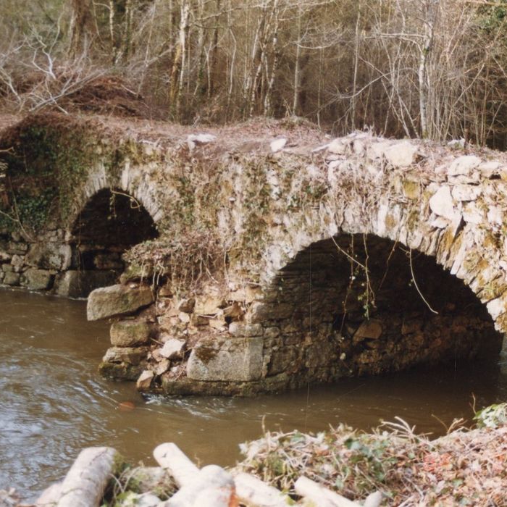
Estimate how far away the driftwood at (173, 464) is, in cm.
371.5
